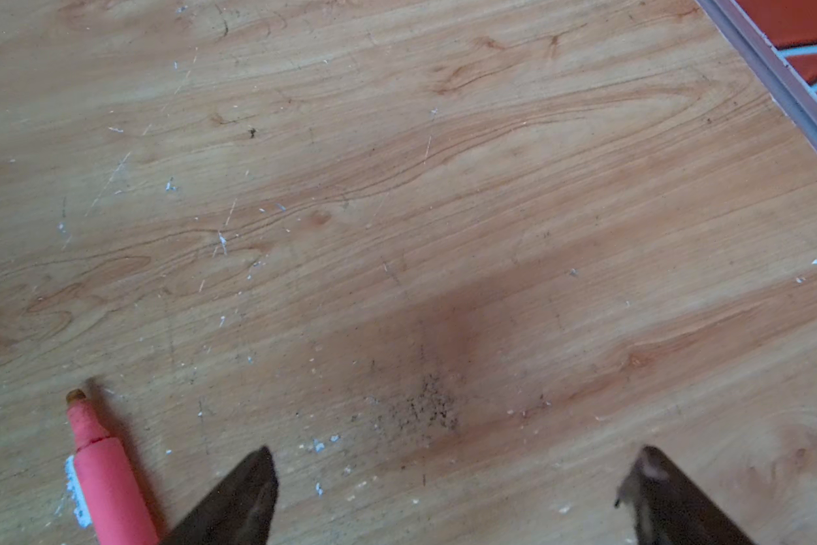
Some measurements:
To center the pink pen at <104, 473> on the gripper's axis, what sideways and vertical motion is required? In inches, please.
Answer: 5.0 in left, then 2.5 in down.
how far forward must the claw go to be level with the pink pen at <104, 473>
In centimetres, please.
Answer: About 4.5 cm.
